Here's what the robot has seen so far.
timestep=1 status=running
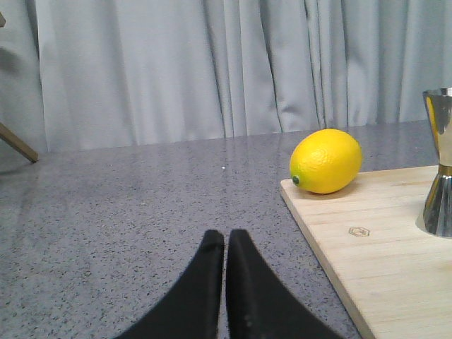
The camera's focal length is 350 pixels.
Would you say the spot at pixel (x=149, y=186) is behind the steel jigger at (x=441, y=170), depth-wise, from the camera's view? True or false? true
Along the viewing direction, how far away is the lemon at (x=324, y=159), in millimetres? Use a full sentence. The depth of the lemon at (x=324, y=159) is 355 mm.
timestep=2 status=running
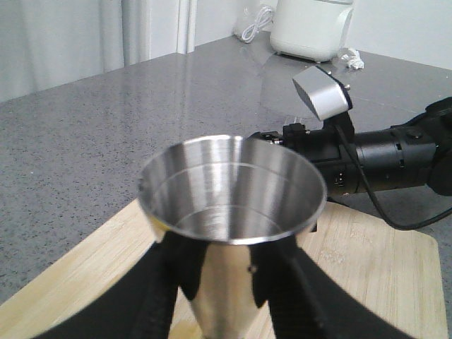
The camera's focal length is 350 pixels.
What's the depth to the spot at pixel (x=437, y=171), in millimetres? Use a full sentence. Looking through the camera, the spot at pixel (x=437, y=171) is about 304 mm away.
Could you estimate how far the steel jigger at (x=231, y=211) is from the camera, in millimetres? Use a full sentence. The range from the camera to the steel jigger at (x=231, y=211) is 116 mm.
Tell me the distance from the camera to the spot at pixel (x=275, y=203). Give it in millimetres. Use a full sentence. The spot at pixel (x=275, y=203) sits 105 mm from the camera.
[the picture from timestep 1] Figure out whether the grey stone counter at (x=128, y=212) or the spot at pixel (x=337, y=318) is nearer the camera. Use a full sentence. Between the spot at pixel (x=337, y=318) and the grey stone counter at (x=128, y=212), the one that comes first in depth is the spot at pixel (x=337, y=318).
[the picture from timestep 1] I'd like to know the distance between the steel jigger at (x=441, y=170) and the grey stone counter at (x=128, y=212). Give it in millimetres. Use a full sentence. The straight-line distance between the steel jigger at (x=441, y=170) and the grey stone counter at (x=128, y=212) is 328 mm.
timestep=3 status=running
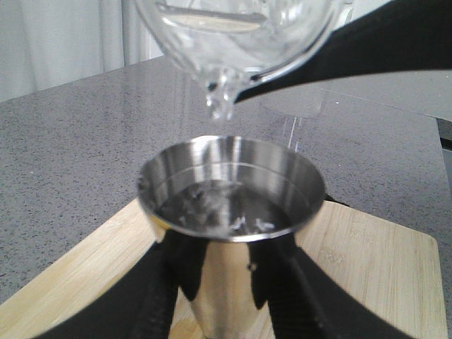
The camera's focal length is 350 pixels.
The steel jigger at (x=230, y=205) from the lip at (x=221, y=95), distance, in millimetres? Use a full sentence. The distance from the steel jigger at (x=230, y=205) to the lip at (x=221, y=95) is 38 mm.
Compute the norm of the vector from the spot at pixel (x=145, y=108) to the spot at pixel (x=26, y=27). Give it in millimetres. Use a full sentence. The real-world distance between the spot at pixel (x=145, y=108) and the spot at pixel (x=26, y=27) is approximately 208 mm.
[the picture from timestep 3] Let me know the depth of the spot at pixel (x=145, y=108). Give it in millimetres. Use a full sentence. From the lens, the spot at pixel (x=145, y=108) is about 576 mm away.
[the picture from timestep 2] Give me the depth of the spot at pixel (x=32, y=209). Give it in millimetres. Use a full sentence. The camera depth at the spot at pixel (x=32, y=209) is 332 mm.
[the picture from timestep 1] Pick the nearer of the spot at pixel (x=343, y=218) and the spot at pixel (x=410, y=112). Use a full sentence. Looking at the spot at pixel (x=343, y=218) and the spot at pixel (x=410, y=112), the camera sits closer to the spot at pixel (x=343, y=218).
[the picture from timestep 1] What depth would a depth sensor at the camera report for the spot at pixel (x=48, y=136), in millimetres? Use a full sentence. The distance between the lens and the spot at pixel (x=48, y=136) is 718 mm.
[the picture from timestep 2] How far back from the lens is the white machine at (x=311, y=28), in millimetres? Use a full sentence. The white machine at (x=311, y=28) sits 973 mm from the camera.
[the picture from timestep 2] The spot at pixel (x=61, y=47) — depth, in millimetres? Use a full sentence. The spot at pixel (x=61, y=47) appears at a camera distance of 603 mm.
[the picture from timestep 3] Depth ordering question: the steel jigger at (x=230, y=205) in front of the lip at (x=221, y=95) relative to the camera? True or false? false
